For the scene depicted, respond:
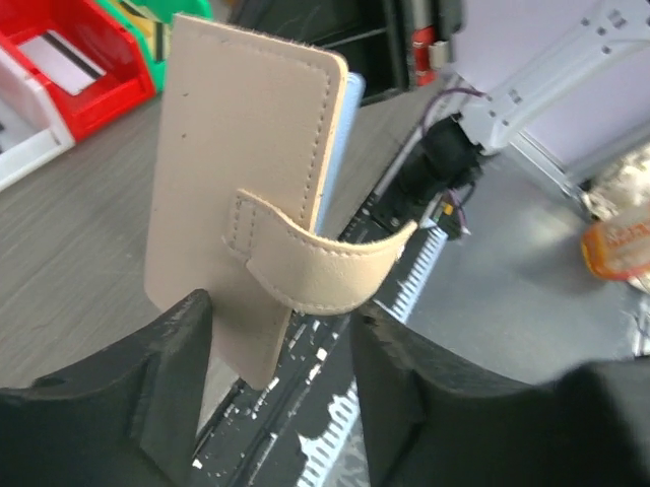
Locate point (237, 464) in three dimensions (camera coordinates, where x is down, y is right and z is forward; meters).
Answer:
(0.219, -0.088, 0.426)

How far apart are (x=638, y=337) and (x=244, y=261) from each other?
862 mm

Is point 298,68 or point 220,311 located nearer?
point 298,68

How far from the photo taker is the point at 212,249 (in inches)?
5.84

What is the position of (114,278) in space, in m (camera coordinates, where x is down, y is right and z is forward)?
(0.037, -0.221, 0.441)

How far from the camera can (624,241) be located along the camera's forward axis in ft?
2.440

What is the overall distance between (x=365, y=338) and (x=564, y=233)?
80.4cm

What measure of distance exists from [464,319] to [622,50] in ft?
1.171

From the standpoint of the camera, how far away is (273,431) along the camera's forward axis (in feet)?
1.486

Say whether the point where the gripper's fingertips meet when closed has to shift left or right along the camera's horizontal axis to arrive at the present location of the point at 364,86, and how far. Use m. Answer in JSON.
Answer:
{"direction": "right", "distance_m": 0.030}

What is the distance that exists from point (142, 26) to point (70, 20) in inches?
3.76

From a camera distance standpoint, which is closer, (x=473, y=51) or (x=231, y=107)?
(x=231, y=107)

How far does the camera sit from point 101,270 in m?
0.438

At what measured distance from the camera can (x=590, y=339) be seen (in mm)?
728

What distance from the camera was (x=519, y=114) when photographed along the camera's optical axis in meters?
0.511

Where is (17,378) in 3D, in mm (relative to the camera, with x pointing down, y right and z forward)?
(123, -278, 370)

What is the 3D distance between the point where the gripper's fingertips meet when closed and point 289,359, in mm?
364

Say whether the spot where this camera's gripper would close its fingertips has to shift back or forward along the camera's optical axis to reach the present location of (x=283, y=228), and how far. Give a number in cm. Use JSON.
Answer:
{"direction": "back", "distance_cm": 2.4}

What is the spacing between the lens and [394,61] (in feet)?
0.524

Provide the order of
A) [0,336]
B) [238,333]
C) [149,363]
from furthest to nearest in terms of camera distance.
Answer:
[0,336] > [238,333] > [149,363]

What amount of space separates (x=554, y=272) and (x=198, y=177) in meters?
0.741

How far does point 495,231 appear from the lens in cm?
72.8

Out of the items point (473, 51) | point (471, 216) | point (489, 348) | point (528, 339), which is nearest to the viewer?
point (489, 348)

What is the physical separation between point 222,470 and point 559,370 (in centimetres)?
51.0

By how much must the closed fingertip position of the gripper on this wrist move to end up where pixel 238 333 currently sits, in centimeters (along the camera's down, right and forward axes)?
(1.2, -1.4, 0.1)

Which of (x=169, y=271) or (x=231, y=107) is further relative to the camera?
(x=169, y=271)

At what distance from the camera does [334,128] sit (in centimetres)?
11.9
